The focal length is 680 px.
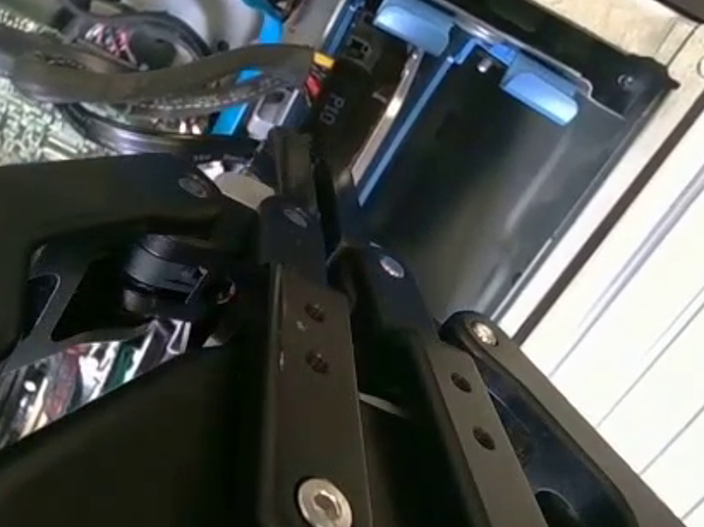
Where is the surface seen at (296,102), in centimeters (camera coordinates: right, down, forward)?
(-1.4, -3.9, 16.3)

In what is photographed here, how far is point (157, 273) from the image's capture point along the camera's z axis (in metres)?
0.10

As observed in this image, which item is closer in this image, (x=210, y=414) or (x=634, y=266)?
(x=210, y=414)

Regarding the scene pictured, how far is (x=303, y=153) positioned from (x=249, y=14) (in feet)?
0.54

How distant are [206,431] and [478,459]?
32mm

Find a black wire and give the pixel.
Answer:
[129, 72]

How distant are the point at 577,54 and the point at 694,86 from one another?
0.080 feet

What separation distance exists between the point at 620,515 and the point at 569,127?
0.11 meters

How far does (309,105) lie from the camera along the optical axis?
0.16 m

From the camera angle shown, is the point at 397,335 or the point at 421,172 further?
the point at 421,172

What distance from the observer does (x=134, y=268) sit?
0.10 meters

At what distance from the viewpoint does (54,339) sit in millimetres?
96

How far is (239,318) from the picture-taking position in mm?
98

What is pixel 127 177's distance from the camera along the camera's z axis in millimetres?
102

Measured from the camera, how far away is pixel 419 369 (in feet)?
0.32

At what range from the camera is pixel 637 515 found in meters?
0.09

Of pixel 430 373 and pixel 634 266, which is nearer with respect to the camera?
pixel 430 373

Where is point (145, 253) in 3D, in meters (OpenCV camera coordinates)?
(-0.032, -0.002, 0.102)
